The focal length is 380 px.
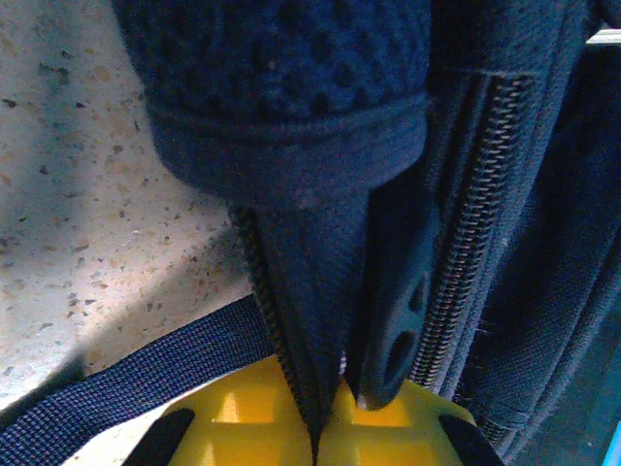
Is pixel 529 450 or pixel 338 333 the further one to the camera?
pixel 529 450

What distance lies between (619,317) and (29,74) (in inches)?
27.57

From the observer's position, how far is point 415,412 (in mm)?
63

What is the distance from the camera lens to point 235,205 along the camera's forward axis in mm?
52

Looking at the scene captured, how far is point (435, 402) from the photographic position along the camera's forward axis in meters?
0.066

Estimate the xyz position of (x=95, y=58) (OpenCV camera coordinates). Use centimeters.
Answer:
(-4.9, -3.9, 8.5)

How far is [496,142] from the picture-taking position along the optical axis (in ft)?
0.214

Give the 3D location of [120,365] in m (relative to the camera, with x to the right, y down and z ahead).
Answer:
(-0.054, 0.038, 0.106)

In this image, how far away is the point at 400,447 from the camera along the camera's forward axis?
58 mm

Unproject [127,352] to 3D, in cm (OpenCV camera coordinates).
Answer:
(-5.6, 3.7, 11.5)

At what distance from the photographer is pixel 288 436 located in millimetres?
58

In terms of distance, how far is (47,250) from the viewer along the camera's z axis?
0.090 metres

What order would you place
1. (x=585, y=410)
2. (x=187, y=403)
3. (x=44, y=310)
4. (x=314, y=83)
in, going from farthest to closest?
(x=585, y=410), (x=44, y=310), (x=187, y=403), (x=314, y=83)

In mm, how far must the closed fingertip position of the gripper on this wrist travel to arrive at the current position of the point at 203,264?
57

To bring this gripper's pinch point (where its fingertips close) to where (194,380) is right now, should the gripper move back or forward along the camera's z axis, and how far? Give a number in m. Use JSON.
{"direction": "forward", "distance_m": 0.026}

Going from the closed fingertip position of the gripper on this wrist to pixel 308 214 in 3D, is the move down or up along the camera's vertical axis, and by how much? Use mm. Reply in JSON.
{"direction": "up", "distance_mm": 37}

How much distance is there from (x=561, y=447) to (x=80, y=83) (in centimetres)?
75.8

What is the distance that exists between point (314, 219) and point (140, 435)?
0.387 ft

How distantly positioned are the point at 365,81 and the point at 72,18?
7.1 centimetres

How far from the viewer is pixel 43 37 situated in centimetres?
7.7

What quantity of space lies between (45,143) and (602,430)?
744 millimetres

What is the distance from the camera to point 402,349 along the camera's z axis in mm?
65

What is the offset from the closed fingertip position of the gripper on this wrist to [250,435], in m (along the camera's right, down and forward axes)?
(-0.011, -0.003, -0.035)

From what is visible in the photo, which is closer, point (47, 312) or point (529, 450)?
point (47, 312)

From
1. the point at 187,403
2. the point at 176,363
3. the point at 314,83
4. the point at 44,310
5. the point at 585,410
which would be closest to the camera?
the point at 314,83

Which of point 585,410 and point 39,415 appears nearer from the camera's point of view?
point 39,415
